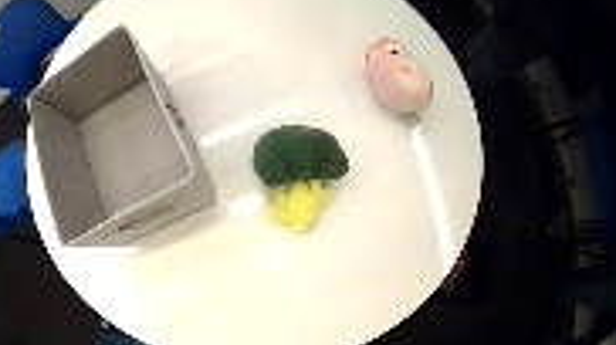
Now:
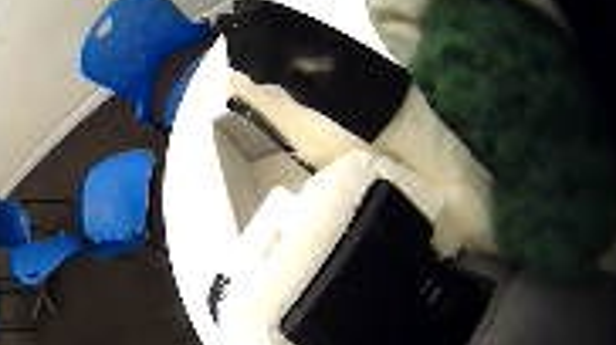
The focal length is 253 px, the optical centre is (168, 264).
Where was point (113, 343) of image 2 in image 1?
[33, 329]
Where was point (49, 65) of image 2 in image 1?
out of view
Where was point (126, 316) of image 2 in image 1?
[41, 300]
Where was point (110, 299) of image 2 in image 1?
[24, 287]
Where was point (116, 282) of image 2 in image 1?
[28, 269]
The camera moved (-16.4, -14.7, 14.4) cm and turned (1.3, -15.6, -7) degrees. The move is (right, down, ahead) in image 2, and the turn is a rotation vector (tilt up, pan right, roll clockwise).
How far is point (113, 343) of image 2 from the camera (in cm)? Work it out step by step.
Match in image 1: (33, 329)
Lens distortion: too large to triangulate
Depth ≈ 180.1 cm
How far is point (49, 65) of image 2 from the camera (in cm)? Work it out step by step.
Match in image 1: out of view, so can't triangulate
Depth ≈ 152.6 cm
